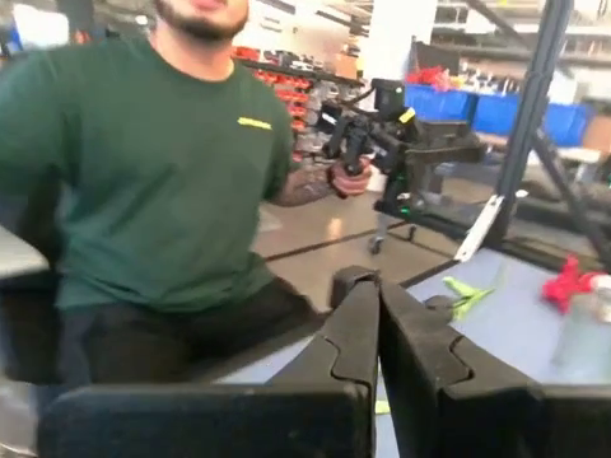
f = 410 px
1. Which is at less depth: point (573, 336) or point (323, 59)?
Of point (323, 59) and point (573, 336), the one nearer the lens is point (573, 336).
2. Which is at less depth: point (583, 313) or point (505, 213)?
Of point (505, 213) and point (583, 313), the one nearer the lens is point (583, 313).
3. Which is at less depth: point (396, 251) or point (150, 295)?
Of point (150, 295) and point (396, 251), the one nearer the lens is point (150, 295).
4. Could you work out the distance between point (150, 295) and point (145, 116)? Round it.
Going straight from point (150, 295) to point (145, 116) covers 22 centimeters.
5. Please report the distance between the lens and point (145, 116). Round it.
From the viewpoint of this photo, point (145, 116) is 48 centimeters away.
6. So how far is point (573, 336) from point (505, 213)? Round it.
The straight-line distance between point (573, 336) and point (505, 213) is 47 centimeters.
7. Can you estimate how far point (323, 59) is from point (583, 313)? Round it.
The actual distance between point (583, 313) and point (323, 59) is close to 449 centimeters.
